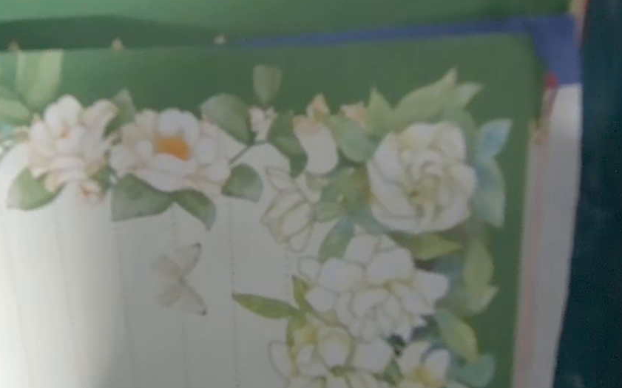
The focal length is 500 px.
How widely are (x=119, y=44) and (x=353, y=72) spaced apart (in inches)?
1.33

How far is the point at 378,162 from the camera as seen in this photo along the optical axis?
7.2 centimetres

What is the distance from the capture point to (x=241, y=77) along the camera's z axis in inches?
2.80

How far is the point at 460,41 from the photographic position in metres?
0.074

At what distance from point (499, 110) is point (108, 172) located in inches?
2.26

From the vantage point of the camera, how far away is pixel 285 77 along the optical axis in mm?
71

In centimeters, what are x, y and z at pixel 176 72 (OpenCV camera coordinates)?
(-1.9, -1.6, 7.1)

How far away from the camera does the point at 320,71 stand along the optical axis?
71mm

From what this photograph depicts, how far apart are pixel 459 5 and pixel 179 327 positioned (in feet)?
0.201

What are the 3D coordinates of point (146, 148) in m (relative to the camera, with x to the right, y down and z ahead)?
(-0.024, -0.006, 0.072)

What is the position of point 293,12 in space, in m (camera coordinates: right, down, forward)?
(-0.003, -0.024, 0.074)

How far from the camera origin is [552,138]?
0.080 m

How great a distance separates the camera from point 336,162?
0.235 ft

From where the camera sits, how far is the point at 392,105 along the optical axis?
72 millimetres

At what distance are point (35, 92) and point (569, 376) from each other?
97 millimetres

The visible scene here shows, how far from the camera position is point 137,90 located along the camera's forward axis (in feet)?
0.235

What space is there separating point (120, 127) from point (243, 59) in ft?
0.066
